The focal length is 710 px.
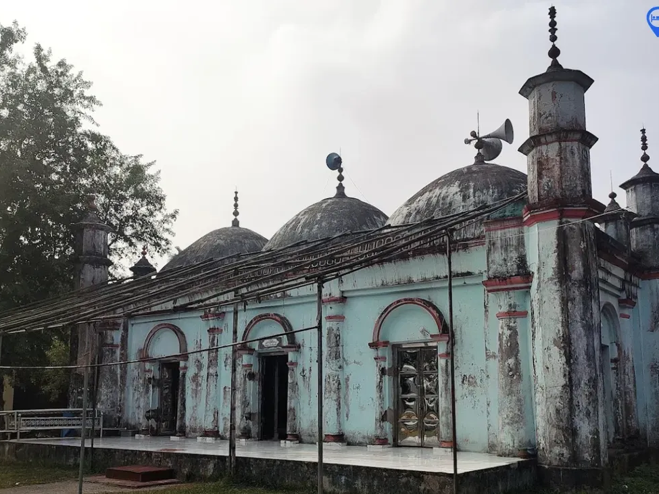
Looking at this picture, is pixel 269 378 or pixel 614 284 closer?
pixel 614 284

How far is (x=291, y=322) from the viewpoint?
566 inches

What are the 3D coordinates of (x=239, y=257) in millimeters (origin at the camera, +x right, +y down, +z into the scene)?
(-1896, 228, 14875)

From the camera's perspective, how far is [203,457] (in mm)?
11106

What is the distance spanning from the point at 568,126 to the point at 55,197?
12869 millimetres

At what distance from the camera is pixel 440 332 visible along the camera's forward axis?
1182 centimetres

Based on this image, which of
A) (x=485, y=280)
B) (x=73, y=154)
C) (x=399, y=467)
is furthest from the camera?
(x=73, y=154)

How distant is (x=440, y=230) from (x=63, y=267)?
12556mm

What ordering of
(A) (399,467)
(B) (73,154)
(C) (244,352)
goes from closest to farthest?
(A) (399,467), (C) (244,352), (B) (73,154)

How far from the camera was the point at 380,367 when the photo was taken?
1254cm

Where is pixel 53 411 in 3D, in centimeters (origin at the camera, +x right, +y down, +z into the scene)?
(-621, 370, 1581)

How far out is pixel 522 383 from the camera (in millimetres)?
10394

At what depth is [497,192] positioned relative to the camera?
1325cm

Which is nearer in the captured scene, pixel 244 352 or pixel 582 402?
pixel 582 402

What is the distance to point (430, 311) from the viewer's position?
12.1 m

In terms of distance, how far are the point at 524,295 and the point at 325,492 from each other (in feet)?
13.6

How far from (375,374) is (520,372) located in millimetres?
2982

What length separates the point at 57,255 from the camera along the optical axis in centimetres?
1864

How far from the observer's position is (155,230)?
22.6m

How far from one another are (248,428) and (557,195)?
8.06 m

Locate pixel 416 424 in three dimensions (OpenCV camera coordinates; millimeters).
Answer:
(1494, 3038, 12177)

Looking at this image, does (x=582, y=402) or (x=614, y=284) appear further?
(x=614, y=284)

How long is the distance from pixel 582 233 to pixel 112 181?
49.5ft
